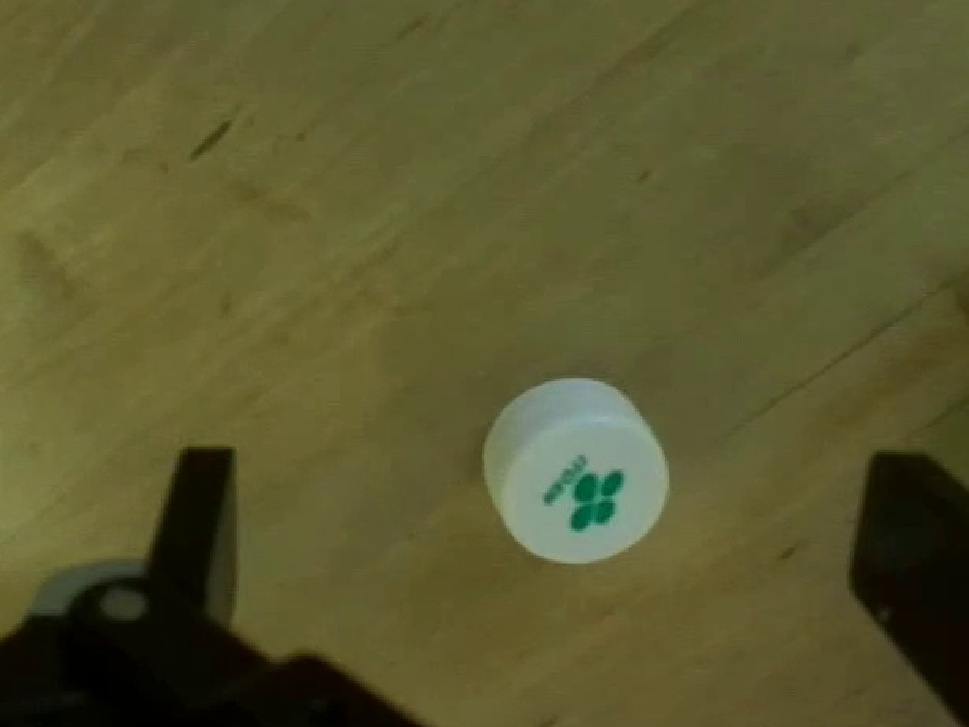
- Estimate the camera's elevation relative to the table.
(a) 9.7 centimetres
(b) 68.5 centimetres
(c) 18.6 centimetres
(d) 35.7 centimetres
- (c)
